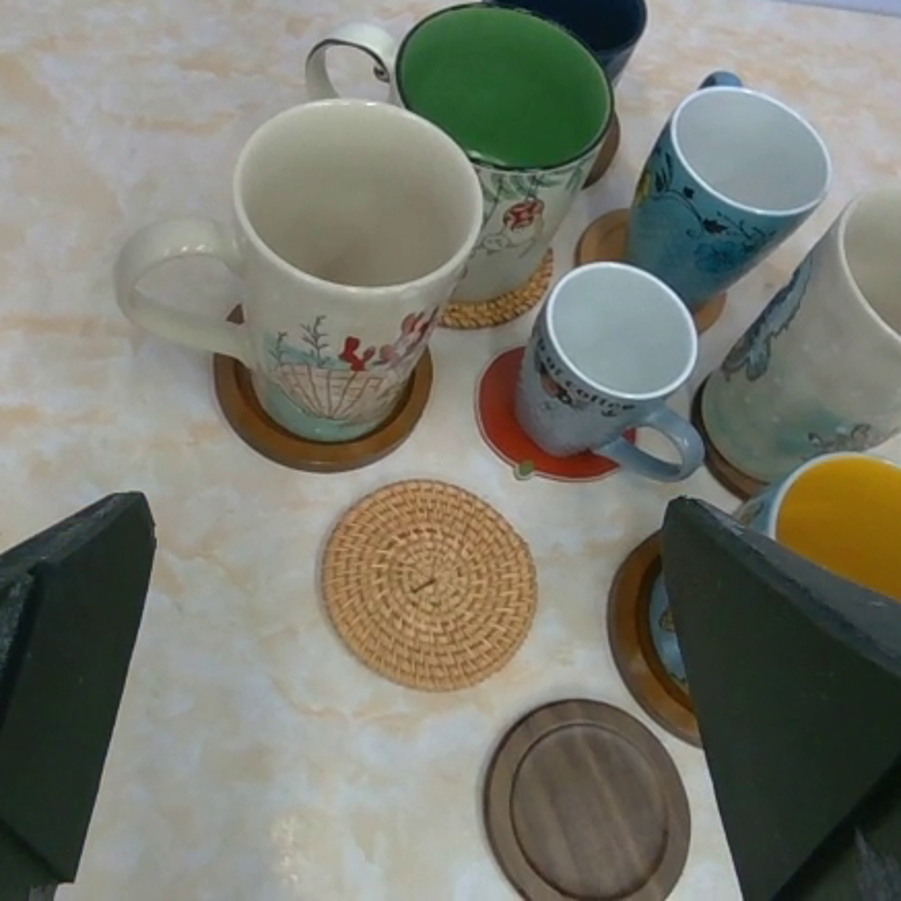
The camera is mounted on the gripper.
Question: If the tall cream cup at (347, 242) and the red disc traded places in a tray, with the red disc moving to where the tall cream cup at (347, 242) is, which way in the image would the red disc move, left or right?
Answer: left

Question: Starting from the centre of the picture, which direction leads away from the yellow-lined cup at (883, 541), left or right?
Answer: left

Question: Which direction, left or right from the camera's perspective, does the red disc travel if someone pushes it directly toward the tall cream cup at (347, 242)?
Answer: left

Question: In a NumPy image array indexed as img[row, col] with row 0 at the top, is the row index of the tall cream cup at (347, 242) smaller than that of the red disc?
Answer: yes

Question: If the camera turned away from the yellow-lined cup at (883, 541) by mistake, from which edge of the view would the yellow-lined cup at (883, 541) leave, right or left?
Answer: right

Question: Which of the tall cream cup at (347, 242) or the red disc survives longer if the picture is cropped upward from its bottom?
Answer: the tall cream cup

